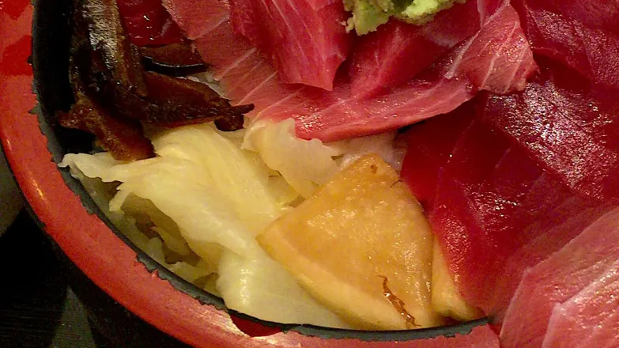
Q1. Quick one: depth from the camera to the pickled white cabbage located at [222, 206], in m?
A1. 0.204 m.

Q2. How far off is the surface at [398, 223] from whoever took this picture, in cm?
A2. 20.2 cm.

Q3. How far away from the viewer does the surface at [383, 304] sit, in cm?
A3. 19.3 cm.

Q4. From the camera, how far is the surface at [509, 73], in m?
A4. 0.207 m.

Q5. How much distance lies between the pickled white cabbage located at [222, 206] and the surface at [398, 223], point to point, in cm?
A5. 3.4 cm.

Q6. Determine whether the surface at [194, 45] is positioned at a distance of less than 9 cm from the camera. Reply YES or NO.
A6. NO.

